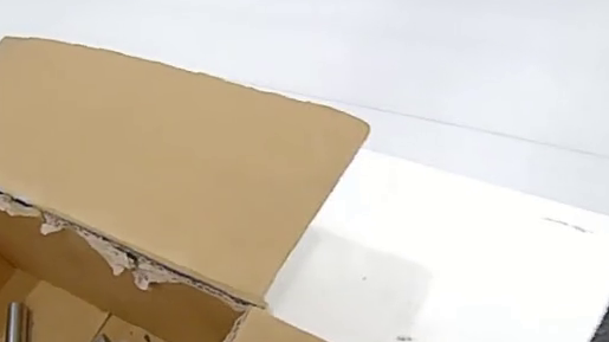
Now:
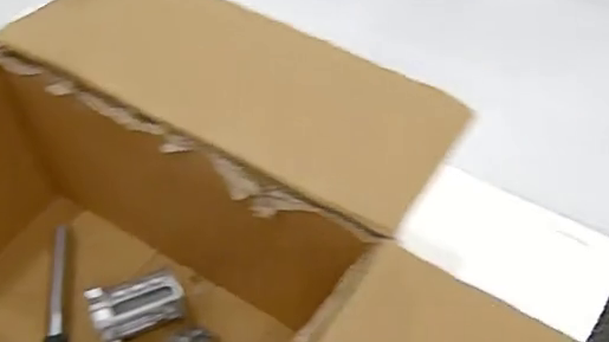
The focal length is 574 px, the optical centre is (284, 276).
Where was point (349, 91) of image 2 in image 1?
[225, 129]
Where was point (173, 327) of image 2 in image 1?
out of view
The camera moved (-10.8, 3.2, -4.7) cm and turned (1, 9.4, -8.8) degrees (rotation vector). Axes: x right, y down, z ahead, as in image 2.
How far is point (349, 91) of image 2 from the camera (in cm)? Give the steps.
Match in image 1: (225, 129)
Lens distortion: small
Corrected for the turn = (225, 129) rotated by (-1, -9.4, 8.8) degrees = (152, 121)
Parallax in x = 152 − 349 = -197 px
Pixels from centre = 152 − 284 = -132 px
Depth = (focal length × move right − pixels from centre × move ahead) / parallax = (574 × (-10.8) − (-132) × (-4.7)) / (-197) = (-6199.2 − 620.4) / (-197) = -6819.6 / (-197) = 34.6 cm
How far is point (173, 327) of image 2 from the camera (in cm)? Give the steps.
Match in image 1: out of view, so can't triangulate
Depth ≈ 43.2 cm
